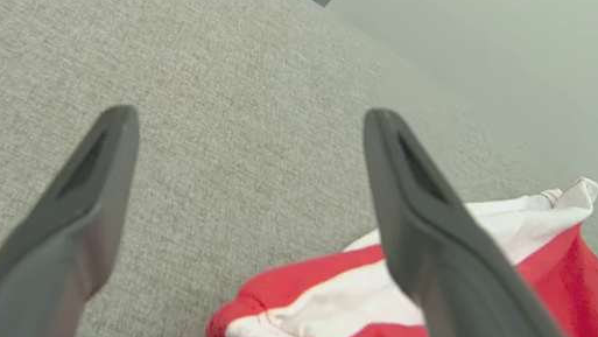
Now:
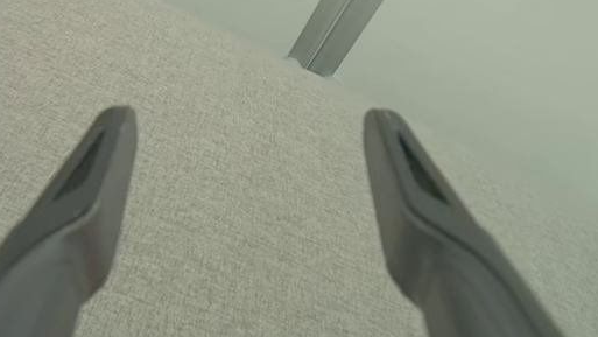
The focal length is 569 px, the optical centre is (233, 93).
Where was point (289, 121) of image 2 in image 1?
[279, 43]
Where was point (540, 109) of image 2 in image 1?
[532, 62]
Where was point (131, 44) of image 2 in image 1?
out of view
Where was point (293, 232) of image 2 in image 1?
[273, 162]
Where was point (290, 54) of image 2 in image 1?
out of view
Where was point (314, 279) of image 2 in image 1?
[291, 214]
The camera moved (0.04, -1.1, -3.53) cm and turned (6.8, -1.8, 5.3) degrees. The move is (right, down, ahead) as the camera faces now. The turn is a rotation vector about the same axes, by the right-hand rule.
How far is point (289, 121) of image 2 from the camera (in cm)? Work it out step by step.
In image 1: (279, 43)
Lens distortion: small
Without the rotation = (279, 43) rotated by (-6.8, 1.8, -5.3) degrees = (295, 106)
Disparity in y = 106 - 121 = -15 px
Pixels from centre = 106 - 93 = 13 px
Depth = (focal length * move down - pixels from centre * move ahead) / disparity = (569 * (-1.1) - 13 * (-3.53)) / (-15) = (-625.9 - (-45.89)) / (-15) = -580.01 / (-15) = 38.7 cm
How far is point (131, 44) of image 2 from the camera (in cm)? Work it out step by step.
In image 1: out of view, so can't triangulate
Depth ≈ 37.7 cm
